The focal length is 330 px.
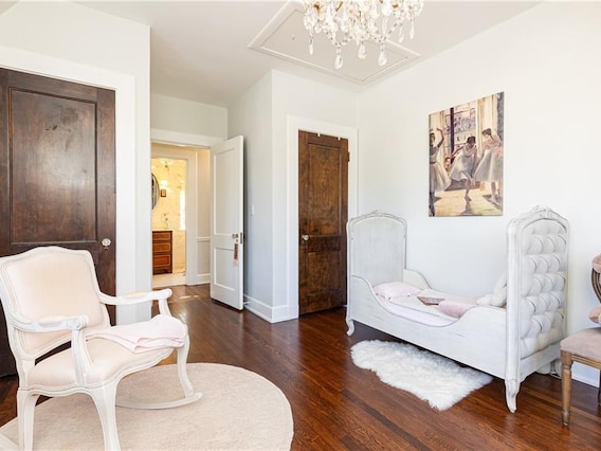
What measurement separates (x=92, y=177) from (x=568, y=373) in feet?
10.8

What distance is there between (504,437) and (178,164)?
7.33m

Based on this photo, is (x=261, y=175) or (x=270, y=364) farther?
(x=261, y=175)

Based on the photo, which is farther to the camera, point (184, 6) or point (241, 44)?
point (241, 44)

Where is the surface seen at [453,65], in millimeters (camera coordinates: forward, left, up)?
(3014, -1403, 1474)

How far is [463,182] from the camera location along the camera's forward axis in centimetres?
291

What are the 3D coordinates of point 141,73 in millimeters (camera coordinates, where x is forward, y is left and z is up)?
(2666, 1308, 1247)

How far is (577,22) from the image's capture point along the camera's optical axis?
2.25 metres

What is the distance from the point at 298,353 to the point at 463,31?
3029 millimetres

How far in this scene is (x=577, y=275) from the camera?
227 centimetres

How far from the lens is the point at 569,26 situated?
2.28 m

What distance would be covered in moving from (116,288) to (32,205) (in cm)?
82

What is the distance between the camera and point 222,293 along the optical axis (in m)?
4.24

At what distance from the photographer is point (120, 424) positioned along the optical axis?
1726mm

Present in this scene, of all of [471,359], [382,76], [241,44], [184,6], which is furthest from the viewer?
[382,76]

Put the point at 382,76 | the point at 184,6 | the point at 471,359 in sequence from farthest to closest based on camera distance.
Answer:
1. the point at 382,76
2. the point at 184,6
3. the point at 471,359

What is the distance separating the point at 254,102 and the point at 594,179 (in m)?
3.22

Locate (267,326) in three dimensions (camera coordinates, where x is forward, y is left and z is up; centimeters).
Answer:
(336, 35, -104)

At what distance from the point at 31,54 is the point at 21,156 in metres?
0.71

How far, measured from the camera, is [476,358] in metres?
2.04

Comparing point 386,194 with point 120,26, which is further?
point 386,194

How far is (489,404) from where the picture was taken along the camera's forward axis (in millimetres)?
1933

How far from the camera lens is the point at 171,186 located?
24.1ft
